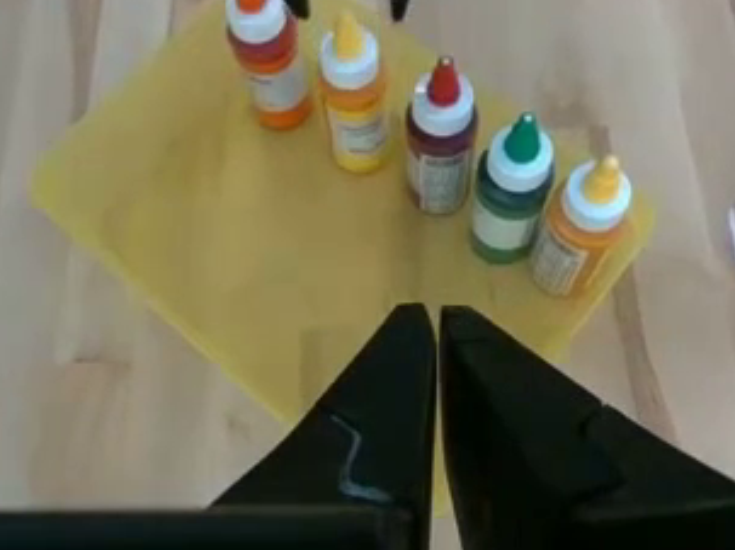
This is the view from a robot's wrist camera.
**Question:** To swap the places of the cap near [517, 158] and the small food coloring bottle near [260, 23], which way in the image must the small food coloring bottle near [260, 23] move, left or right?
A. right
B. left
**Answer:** A

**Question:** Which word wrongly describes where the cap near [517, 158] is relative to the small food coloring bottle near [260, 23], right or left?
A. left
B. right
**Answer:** A

